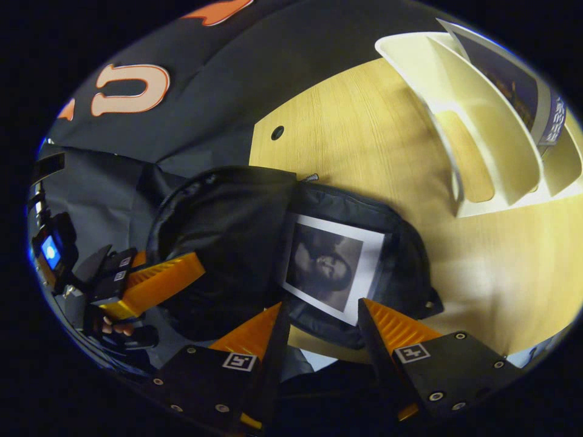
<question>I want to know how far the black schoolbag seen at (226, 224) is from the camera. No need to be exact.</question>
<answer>about 22 cm</answer>
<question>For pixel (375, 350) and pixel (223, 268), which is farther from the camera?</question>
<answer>pixel (223, 268)</answer>
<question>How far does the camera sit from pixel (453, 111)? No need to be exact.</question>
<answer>about 19 cm</answer>
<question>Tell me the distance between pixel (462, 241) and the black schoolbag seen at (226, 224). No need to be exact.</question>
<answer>about 32 cm</answer>
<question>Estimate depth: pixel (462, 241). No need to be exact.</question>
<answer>about 19 cm</answer>
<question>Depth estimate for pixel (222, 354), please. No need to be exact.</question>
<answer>about 7 cm</answer>
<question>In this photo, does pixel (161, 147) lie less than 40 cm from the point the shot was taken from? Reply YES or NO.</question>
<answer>NO</answer>
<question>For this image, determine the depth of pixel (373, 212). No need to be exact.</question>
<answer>about 27 cm</answer>
